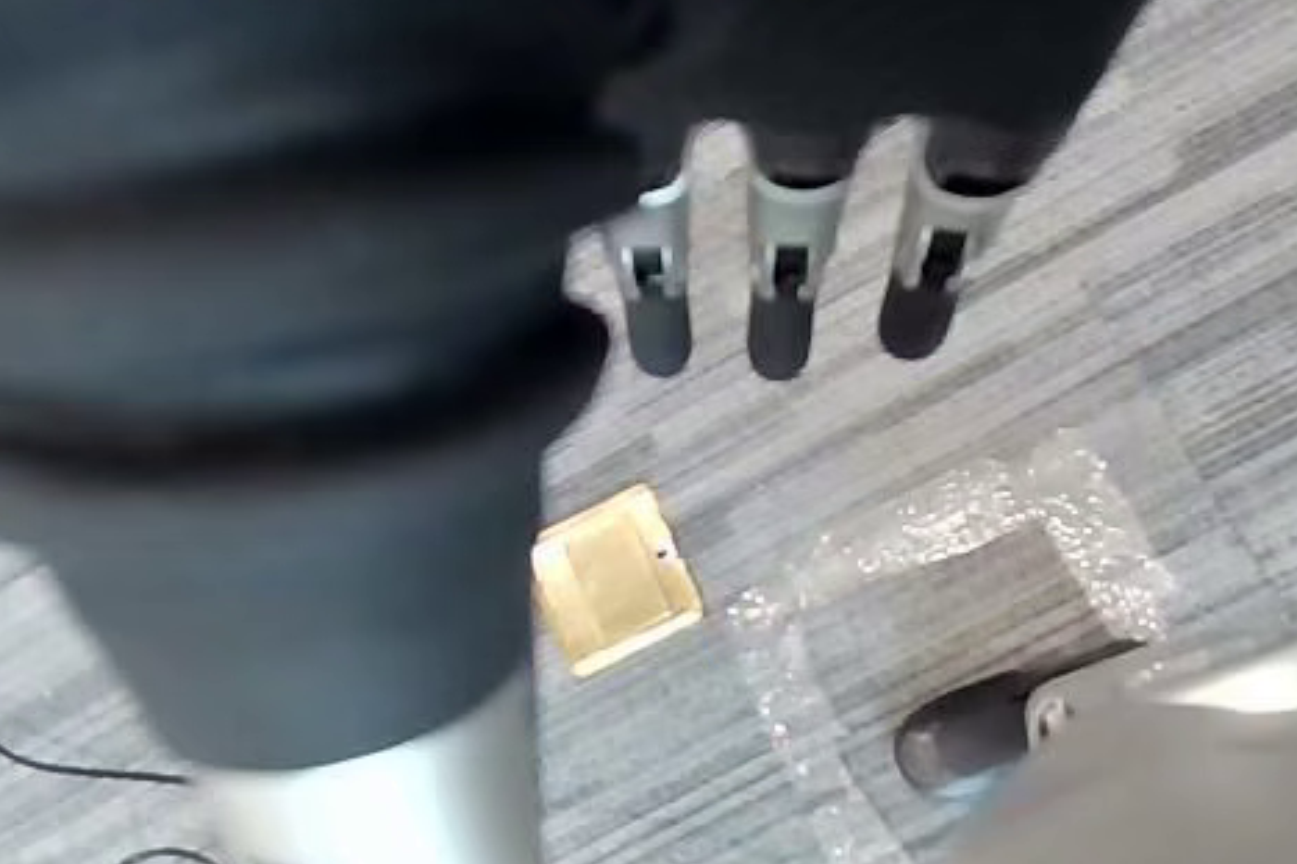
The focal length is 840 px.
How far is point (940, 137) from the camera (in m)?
0.096
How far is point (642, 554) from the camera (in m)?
0.665
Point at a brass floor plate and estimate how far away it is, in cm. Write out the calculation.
Position in the image: (609, 570)
Edge pixels: (579, 515), (642, 645)
Size in the image = √((642 - 579)² + (645 - 515)²) = 144 px
Real size ≈ 11.5 cm
Distance = focal length · real size / size in the image = 840 · 11.5 / 144 = 67.1 cm
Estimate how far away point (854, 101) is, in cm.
7.0
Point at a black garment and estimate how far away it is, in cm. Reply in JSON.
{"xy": [281, 65], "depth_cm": 4.5}
